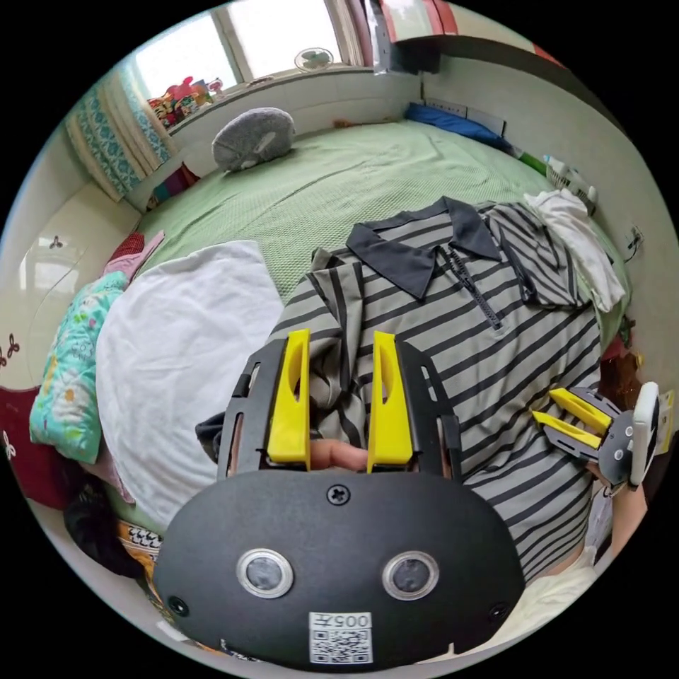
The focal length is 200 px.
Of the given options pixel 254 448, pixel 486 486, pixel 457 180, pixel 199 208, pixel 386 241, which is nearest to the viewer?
pixel 254 448

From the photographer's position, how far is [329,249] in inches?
14.17

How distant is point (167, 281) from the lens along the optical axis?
241 mm

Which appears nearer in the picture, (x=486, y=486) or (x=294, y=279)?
(x=486, y=486)

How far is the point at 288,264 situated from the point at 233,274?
0.120 m

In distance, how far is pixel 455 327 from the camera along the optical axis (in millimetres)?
281

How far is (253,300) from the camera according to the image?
0.892 ft

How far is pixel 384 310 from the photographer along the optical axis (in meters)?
0.307

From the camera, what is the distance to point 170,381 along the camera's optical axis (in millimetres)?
183

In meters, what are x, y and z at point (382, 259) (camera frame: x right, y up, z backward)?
(0.075, 0.151, -0.338)

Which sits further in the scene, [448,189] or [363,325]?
[448,189]

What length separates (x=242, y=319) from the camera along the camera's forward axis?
250mm

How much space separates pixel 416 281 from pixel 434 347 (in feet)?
0.388

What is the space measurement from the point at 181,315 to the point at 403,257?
14.76 inches

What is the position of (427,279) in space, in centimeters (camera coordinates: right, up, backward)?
(14.5, 10.9, -30.8)

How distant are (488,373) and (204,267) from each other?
1.576 ft

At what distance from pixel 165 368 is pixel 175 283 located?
0.150 metres

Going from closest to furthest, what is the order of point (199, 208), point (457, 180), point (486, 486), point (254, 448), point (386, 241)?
point (254, 448) → point (486, 486) → point (386, 241) → point (457, 180) → point (199, 208)

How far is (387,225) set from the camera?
367 millimetres

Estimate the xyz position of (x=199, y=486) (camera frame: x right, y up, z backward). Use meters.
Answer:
(-0.167, -0.168, -0.159)

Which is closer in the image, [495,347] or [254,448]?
[254,448]

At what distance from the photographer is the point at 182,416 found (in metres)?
0.175

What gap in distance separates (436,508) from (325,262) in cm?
35.1
